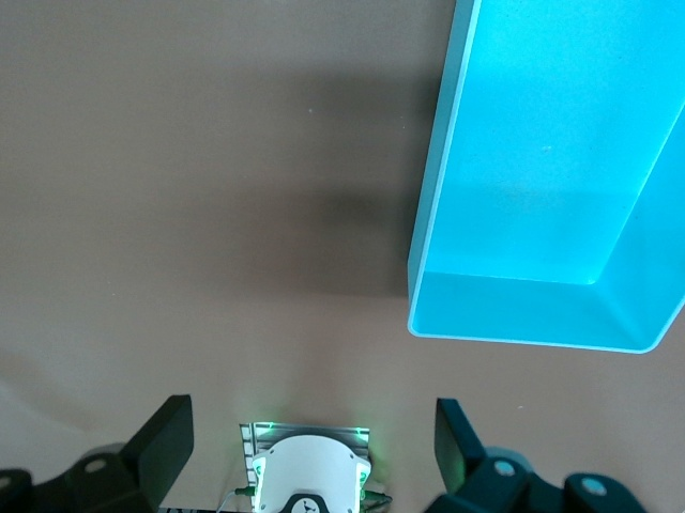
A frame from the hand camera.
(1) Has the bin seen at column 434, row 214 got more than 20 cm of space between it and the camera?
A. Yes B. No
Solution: A
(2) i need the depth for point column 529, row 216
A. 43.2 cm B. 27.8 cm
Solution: A
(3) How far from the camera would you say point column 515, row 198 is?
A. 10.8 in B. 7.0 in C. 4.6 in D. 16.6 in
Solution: D
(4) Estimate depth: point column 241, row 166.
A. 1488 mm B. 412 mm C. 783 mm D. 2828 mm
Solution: B
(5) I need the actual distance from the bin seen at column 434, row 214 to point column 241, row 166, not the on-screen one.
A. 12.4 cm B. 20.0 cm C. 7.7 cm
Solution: B
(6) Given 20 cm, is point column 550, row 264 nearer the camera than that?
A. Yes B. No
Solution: B
